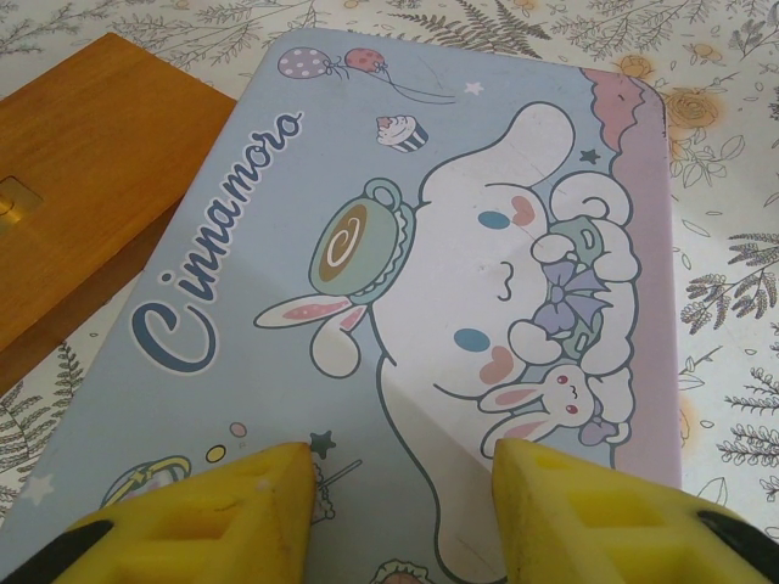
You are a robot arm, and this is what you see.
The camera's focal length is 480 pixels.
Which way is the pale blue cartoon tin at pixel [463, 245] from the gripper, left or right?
right
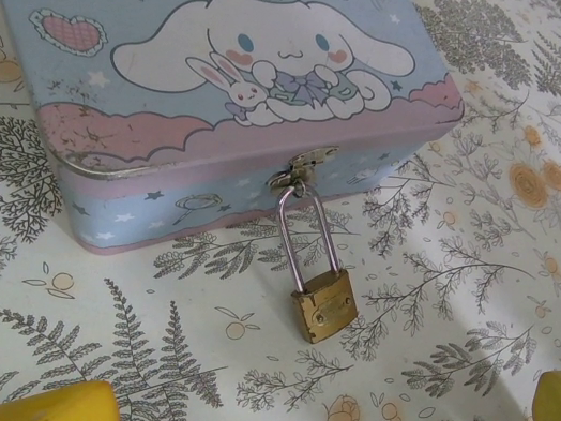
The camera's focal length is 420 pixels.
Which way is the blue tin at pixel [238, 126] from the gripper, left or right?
left
